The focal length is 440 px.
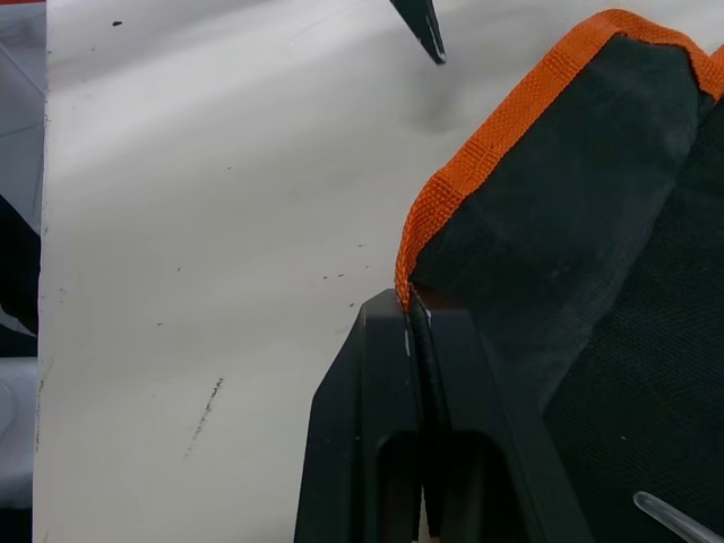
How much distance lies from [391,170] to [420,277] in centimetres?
6.3

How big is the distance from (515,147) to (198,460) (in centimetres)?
11.2

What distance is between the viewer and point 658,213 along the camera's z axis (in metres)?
0.119

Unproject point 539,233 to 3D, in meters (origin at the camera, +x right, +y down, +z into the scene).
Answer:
(0.044, -0.009, 0.110)

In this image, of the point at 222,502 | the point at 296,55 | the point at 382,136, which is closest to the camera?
the point at 222,502

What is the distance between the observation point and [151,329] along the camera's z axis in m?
0.128

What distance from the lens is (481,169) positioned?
0.113 m

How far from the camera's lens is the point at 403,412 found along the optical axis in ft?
0.193

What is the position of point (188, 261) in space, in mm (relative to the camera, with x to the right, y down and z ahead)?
(-55, -3, 141)

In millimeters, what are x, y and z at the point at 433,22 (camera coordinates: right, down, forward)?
(23, -79, 140)

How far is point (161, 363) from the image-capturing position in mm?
122

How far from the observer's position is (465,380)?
0.063 m

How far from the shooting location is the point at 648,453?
3.58 inches

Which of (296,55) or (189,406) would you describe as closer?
(189,406)

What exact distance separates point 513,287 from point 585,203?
0.110 feet

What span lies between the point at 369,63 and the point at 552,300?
13.9 cm

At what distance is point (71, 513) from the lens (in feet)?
0.336

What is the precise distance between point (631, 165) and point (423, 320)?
9.0 cm

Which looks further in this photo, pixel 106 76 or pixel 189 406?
pixel 106 76

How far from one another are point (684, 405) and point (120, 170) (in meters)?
0.193

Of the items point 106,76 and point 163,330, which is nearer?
point 163,330

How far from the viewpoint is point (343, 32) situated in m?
0.214

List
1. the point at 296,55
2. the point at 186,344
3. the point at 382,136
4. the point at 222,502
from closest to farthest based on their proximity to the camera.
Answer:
the point at 222,502 < the point at 186,344 < the point at 382,136 < the point at 296,55
